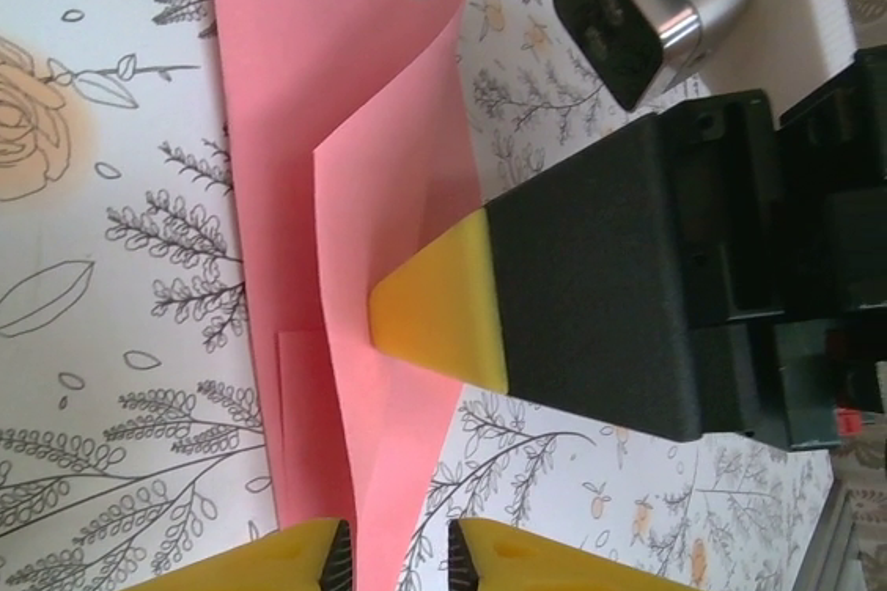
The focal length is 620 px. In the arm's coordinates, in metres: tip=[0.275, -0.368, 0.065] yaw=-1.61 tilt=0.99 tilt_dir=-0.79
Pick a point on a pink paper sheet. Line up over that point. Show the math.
Pink paper sheet: pixel (318, 44)
Going straight down, the gripper lands at: (233, 520)
Gap right in the image: about 0.016 m
Gap up in the image: about 0.117 m
Image right, in the arm's axes = (cos(yaw), sin(yaw)) = (cos(-1.61), sin(-1.61)) = (-0.039, -0.999)
Image up, in the arm's axes = (-sin(yaw), cos(yaw)) = (0.999, -0.039)
Move = gap right * image right + gap up * image up = 0.016 * (-0.039, -0.999) + 0.117 * (0.999, -0.039) = (0.116, -0.021) m
New position = tip + move = (0.275, -0.368) + (0.116, -0.021) = (0.391, -0.389) m
Length of the move = sqrt(0.116^2 + (-0.021)^2) = 0.118 m
Lined up before the move (within 0.02 m)? 0.118 >= 0.02, so no
